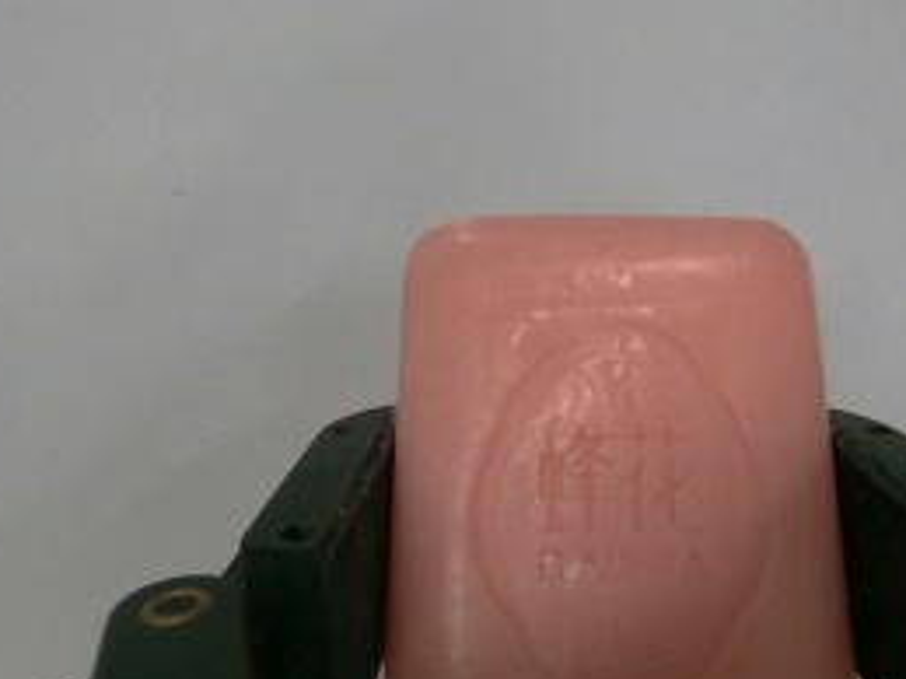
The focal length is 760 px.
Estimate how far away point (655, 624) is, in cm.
7.8
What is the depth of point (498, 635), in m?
0.08
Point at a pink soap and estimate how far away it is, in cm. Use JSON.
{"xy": [620, 673], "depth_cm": 7.7}
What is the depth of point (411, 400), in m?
0.09
